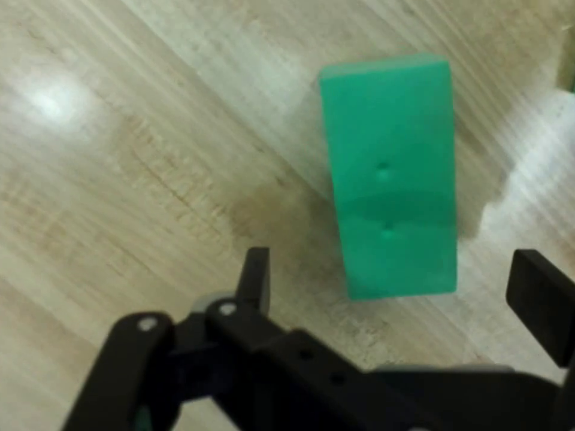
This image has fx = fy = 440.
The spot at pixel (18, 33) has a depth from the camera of 163 mm.
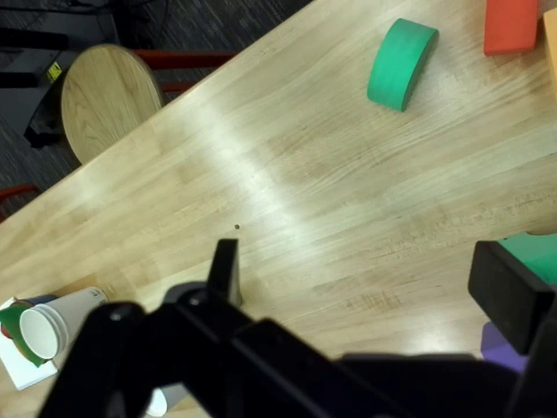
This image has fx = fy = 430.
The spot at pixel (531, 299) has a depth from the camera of 125 mm.
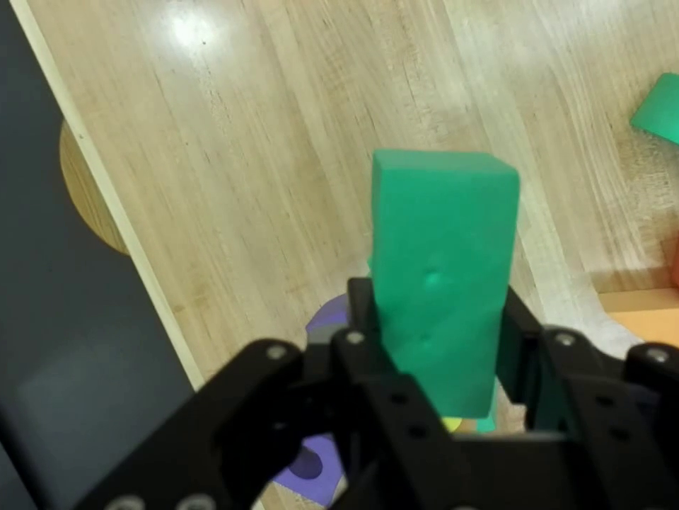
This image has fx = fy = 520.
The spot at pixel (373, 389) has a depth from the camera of 97 mm.
